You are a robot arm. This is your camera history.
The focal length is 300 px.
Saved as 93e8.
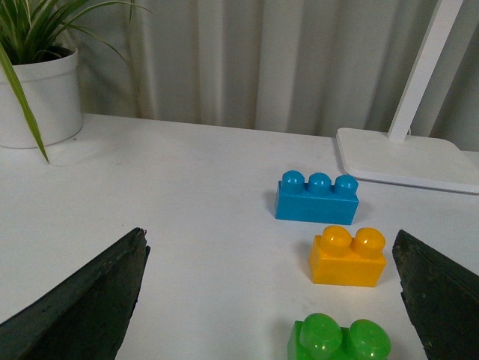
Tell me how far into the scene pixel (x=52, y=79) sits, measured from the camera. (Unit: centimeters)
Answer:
45.4
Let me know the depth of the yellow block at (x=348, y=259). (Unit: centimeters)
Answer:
28.4
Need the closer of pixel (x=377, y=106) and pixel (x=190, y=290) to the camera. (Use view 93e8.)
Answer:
pixel (x=190, y=290)
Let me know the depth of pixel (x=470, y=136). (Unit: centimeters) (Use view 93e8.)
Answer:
60.8
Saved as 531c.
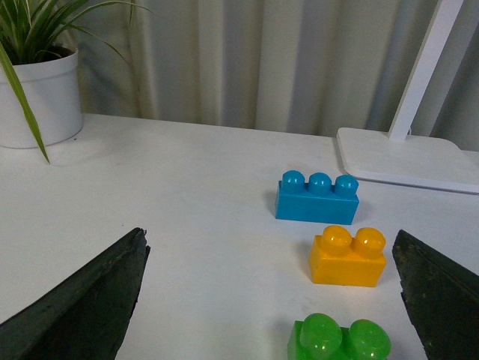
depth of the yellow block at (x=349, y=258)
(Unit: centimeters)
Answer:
28.5
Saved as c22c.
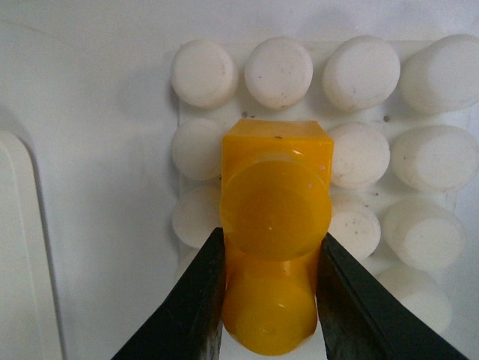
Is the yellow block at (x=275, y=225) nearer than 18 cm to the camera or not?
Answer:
Yes
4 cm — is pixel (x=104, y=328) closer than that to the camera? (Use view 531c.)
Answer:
No
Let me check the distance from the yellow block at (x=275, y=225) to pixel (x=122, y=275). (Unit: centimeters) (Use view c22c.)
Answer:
14.5
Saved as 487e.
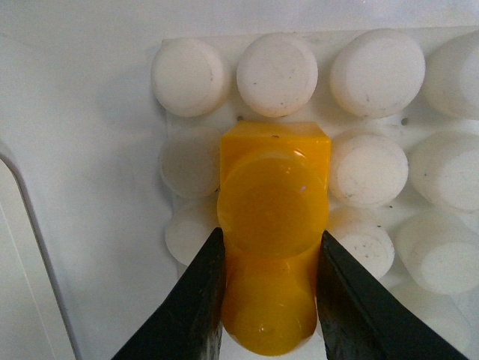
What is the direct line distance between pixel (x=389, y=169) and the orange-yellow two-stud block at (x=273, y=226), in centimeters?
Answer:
5.5
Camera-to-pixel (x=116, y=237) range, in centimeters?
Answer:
17.0
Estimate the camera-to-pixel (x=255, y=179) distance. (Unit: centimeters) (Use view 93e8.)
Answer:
46.8
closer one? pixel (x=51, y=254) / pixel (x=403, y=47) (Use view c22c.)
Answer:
pixel (x=403, y=47)
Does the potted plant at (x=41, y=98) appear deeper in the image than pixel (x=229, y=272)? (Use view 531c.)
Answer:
Yes
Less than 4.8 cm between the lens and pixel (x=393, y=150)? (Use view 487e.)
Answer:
No
